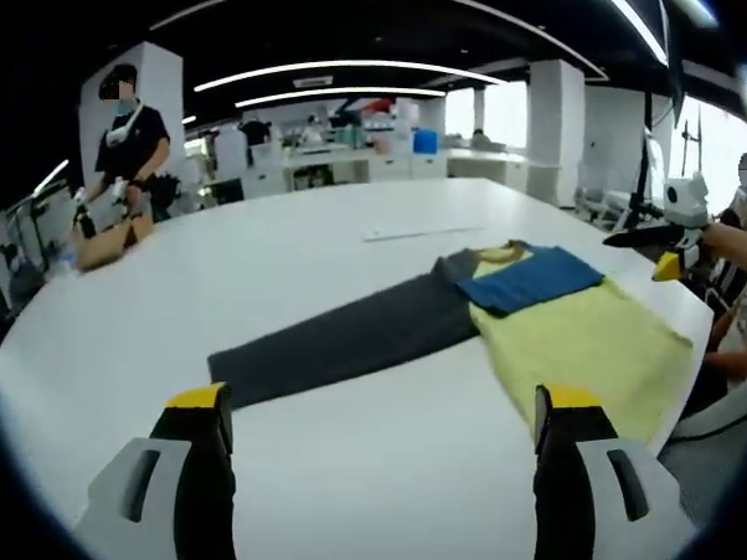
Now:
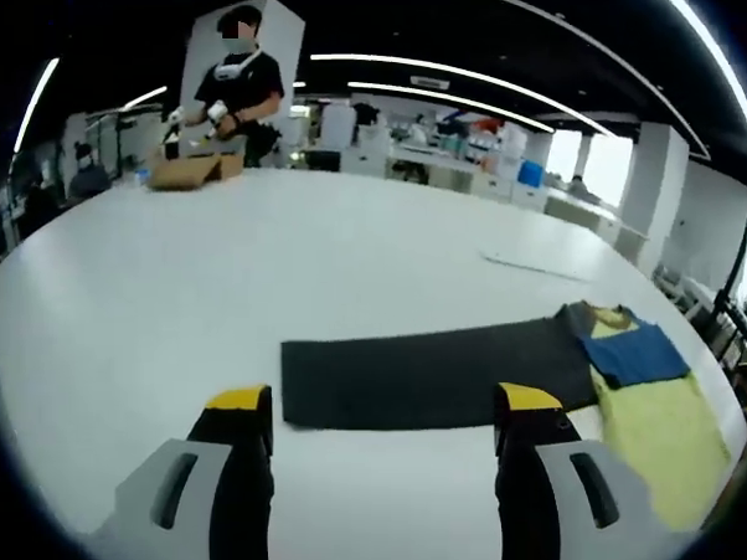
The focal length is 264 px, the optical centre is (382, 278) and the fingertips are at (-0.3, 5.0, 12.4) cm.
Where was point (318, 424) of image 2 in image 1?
[241, 404]
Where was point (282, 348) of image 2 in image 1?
[209, 361]
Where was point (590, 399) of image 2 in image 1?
[470, 332]
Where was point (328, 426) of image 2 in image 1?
[247, 403]
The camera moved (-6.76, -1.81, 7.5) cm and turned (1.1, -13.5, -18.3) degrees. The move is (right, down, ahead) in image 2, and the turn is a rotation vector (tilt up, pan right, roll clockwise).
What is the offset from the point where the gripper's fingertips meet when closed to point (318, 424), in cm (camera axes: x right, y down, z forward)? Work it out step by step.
Match in image 1: (241, 404)
Lens distortion: large, but it mostly cancels out here
Without the rotation = (241, 404) rotated by (-1.1, 13.5, 18.3) degrees = (283, 360)
Parallax in y = 360 - 424 = -64 px
Pixels from centre = 360 - 278 = 82 px
Depth = (focal length * move down - pixels from centre * move ahead) / parallax = (264 * (-1.81) - 82 * 7.5) / (-64) = (-477.84 - 615) / (-64) = -1092.84 / (-64) = 17.1 cm
Right of the camera ≈ -4.7 cm
Down from the camera ≈ 10.9 cm
From the fingertips = (right, down, depth) - fingertips = (-4.7, 10.9, 17.1) - (-0.3, 5.0, 12.4) = (-4.4, 5.9, 4.7) cm
Would closing now pinch that exact spot? no
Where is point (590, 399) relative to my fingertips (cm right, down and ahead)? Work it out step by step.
Match in image 1: (470, 332)
Lens distortion: too large to triangulate
Estimated depth ≈ 18.8 cm
Right of the camera ≈ 21.6 cm
Down from the camera ≈ 12.6 cm
From the fingertips = (right, down, depth) - fingertips = (21.6, 12.6, 18.8) - (-0.3, 5.0, 12.4) = (21.9, 7.6, 6.4) cm
Would closing now pinch that exact spot? no
